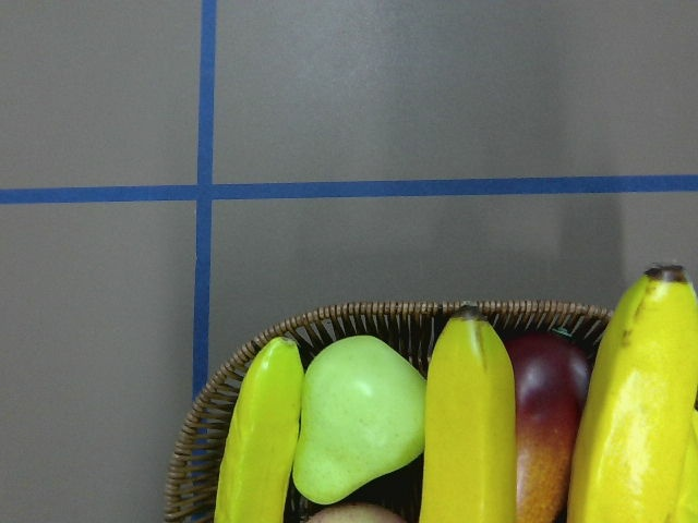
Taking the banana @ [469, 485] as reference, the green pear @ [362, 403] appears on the left side in the photo.
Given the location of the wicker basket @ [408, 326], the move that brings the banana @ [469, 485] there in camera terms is 1.8 cm left, 5.8 cm up and 7.0 cm forward.
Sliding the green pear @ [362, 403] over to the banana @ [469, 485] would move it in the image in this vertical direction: down.
